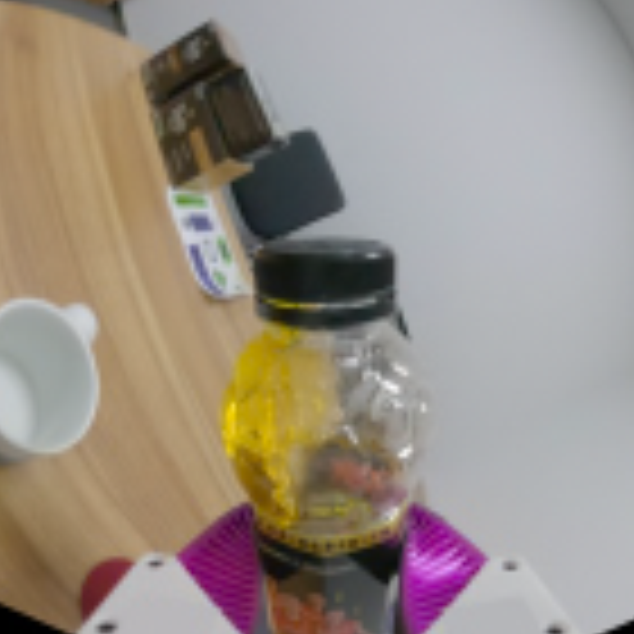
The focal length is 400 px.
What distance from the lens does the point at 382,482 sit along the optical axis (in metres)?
0.086

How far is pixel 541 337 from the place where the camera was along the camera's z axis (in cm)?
170.8

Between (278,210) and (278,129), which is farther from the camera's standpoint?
(278,210)

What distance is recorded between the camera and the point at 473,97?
1.504 meters

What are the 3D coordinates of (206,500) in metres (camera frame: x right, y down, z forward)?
(-0.126, 0.200, 0.393)

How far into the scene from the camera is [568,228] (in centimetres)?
156.2

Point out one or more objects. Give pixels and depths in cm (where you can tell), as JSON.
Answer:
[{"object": "white mug", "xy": [20, 387], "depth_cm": 21.7}, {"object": "clear plastic bottle", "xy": [328, 459]}, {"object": "black cap", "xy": [323, 283], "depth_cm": 8.6}]

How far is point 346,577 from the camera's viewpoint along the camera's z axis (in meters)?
0.094

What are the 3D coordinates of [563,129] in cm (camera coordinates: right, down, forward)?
(114.7, -93.1, 144.6)

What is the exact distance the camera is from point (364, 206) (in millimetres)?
1735

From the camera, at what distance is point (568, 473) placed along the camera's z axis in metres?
1.296

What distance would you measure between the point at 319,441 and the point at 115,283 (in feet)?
1.216

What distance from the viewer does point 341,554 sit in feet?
0.298

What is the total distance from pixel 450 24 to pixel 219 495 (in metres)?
2.046

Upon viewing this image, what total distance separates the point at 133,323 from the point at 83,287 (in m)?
0.074

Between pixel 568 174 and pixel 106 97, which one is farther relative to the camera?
pixel 568 174

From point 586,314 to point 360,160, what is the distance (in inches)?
52.22

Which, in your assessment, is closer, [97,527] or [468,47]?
[97,527]
